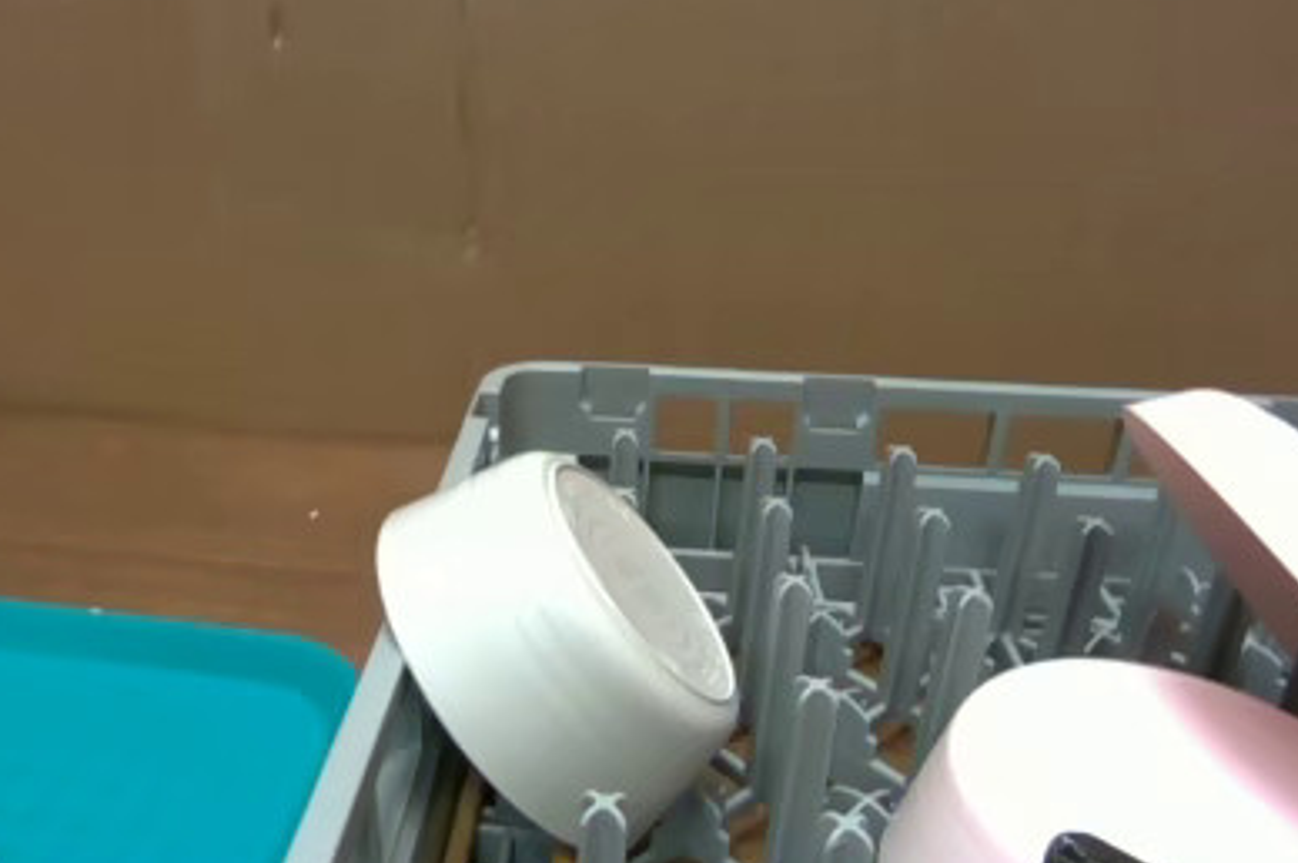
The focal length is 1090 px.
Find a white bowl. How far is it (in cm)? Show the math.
Position in the image: (540, 600)
Edges: (451, 488), (670, 801)
Apparent size = √((670 - 451)² + (801 - 488)²) = 382 px
Physical size ≈ 10.2 cm
Distance from the camera = focal length · physical size / apparent size = 1090 · 10.2 / 382 = 29.1 cm
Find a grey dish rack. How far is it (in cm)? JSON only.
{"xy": [911, 550], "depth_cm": 42.6}
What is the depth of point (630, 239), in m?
0.58
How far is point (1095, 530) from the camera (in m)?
0.42
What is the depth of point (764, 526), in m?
0.41
